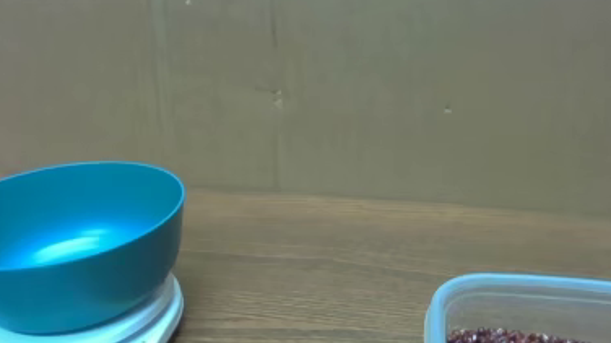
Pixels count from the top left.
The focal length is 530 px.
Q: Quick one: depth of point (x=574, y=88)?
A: Roughly 53.8cm.
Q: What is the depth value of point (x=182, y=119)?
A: 64.7cm, roughly.
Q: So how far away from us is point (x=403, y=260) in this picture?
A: Depth: 48.9cm.
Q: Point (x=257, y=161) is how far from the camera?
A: 64.3cm from the camera.
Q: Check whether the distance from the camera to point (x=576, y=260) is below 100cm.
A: Yep.
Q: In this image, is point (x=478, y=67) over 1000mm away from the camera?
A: Nope.
